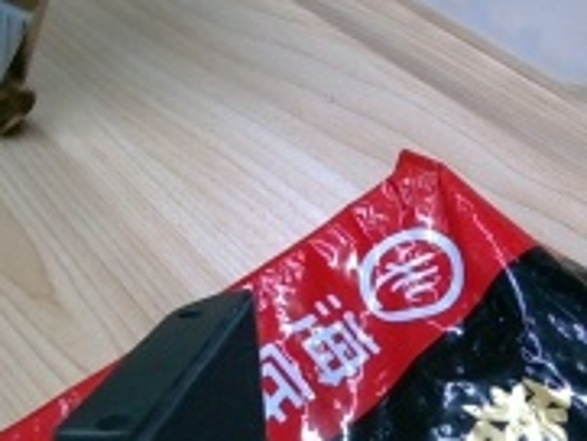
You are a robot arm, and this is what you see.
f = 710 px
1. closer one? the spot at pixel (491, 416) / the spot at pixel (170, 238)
Between the spot at pixel (491, 416) and the spot at pixel (170, 238), the one closer to the camera is the spot at pixel (491, 416).
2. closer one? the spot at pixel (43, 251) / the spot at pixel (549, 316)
Between the spot at pixel (43, 251) and the spot at pixel (549, 316), the one closer to the camera is the spot at pixel (549, 316).
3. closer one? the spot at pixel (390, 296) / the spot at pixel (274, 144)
Between the spot at pixel (390, 296) and the spot at pixel (274, 144), the one closer to the camera is the spot at pixel (390, 296).
